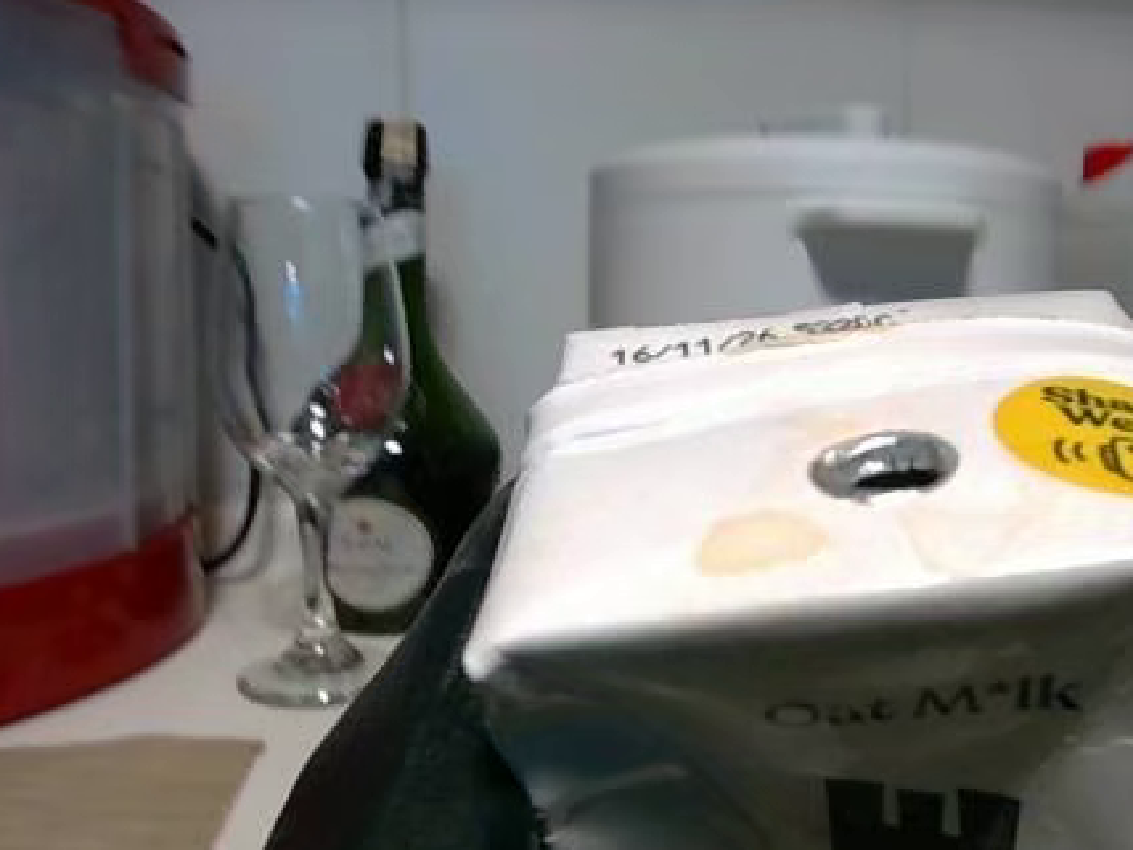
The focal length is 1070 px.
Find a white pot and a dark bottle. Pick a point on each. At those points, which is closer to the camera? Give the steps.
White pot: pixel (824, 255), depth ≈ 36.3 cm
Dark bottle: pixel (406, 425), depth ≈ 47.8 cm
Depths: 36.3 < 47.8
Closer: white pot
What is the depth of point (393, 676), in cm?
6.7
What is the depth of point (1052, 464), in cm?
6.0
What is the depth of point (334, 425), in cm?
43.5
